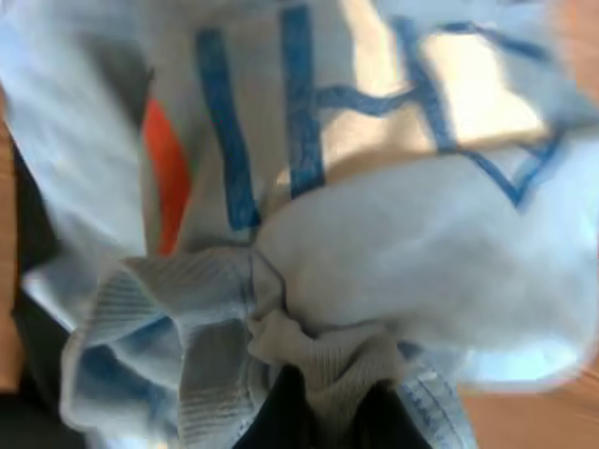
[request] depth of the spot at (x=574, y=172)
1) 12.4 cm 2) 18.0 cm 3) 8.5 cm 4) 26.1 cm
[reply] 2) 18.0 cm
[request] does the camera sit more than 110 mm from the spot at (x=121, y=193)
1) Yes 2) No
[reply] 1) Yes
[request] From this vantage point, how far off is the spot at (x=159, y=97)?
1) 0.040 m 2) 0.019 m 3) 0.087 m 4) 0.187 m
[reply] 4) 0.187 m
